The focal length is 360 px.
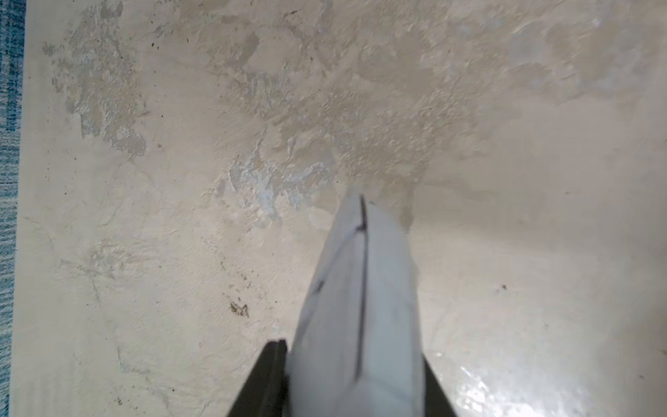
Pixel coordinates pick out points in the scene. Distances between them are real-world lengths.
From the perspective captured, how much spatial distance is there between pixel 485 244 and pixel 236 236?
0.131 metres

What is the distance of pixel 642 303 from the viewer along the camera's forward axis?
130 mm

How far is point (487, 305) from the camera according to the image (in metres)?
0.153

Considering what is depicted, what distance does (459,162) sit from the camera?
0.150 metres

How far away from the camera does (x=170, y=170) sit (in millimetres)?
225

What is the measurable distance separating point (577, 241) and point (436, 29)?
98mm

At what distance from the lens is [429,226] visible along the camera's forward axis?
15.9cm

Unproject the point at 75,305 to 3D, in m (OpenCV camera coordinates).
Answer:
(-0.192, 0.066, 0.282)

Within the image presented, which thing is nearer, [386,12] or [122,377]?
[386,12]

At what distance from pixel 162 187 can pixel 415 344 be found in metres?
0.206

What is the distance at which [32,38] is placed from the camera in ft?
0.921

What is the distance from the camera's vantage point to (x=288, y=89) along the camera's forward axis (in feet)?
0.597

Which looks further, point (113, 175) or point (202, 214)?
point (113, 175)

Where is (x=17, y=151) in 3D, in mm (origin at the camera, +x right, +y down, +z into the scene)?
(-311, -54, 356)

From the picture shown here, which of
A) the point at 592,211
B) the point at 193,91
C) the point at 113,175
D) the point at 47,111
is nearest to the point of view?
the point at 592,211

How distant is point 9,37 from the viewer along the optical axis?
328 millimetres

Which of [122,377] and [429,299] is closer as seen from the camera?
[429,299]

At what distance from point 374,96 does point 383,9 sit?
0.038 m

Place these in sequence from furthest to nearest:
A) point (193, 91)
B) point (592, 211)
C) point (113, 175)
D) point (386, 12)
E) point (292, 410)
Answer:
point (113, 175), point (193, 91), point (386, 12), point (592, 211), point (292, 410)

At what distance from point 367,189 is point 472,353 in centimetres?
8.0

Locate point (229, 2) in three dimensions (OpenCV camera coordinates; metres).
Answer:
(-0.060, -0.110, 0.192)

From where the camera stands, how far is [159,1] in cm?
21.5
